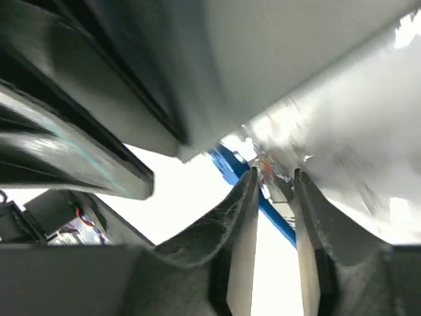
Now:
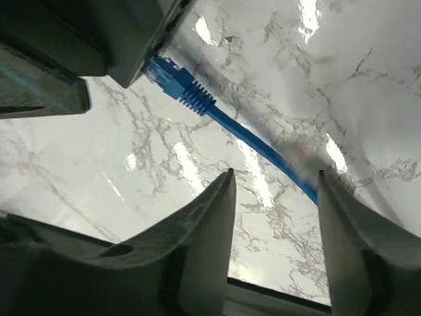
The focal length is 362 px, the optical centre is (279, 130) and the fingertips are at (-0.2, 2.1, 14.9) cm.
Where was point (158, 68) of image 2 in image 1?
[219, 154]
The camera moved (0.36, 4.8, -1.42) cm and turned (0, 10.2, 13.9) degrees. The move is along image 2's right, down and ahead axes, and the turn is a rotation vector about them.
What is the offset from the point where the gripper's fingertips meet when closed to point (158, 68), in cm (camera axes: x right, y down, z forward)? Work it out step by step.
Match in image 1: (219, 154)
Lens distortion: small
Corrected for the turn = (219, 154) rotated by (0, -10.2, -13.9) degrees = (159, 177)
Parallax in y = 177 − 68 = 109 px
Pixels from centre = 177 − 130 = 47 px
Depth = (focal length × move down − pixels from centre × move ahead) / parallax = (362 × 4.8 − 47 × (-1.42)) / 109 = (1737.6 − (-66.74)) / 109 = 1804.34 / 109 = 16.6 cm
Right of the camera = (x − centre x) × depth / focal length = (158 − 279) × 16.6 / 362 = -5.5 cm
Down from the camera = (y − centre y) × depth / focal length = (68 − 130) × 16.6 / 362 = -2.8 cm
From the fingertips = (right, down, depth) − fingertips = (-5.5, -2.8, 16.6) − (-0.2, 2.1, 14.9) = (-5.3, -4.9, 1.7) cm
Between the fingers? no
